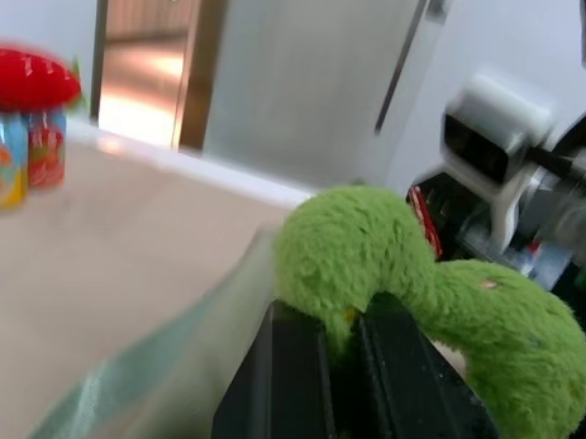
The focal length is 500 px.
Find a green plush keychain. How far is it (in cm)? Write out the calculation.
Position in the image: (352, 243)
Edge pixels: (283, 224), (583, 416)
Span in pixels = √((583 − 283)² + (416 − 224)²) = 356 px
Physical span ≈ 6.6 cm
Distance from the camera = focal length × physical span ÷ span in pixels = 500 × 6.6 ÷ 356 = 9.3 cm
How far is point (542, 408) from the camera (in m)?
0.091
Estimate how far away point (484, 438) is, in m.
0.061
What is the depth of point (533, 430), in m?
0.093
